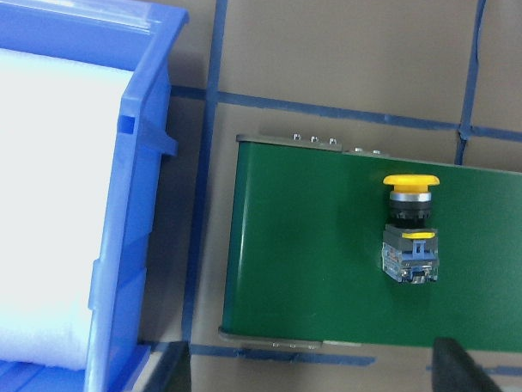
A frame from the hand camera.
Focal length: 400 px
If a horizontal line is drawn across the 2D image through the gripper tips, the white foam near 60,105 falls above it.
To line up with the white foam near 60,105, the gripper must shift left.
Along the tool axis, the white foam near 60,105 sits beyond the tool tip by 7.1 inches.
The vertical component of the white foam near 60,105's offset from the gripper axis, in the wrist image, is 4.7 inches up.
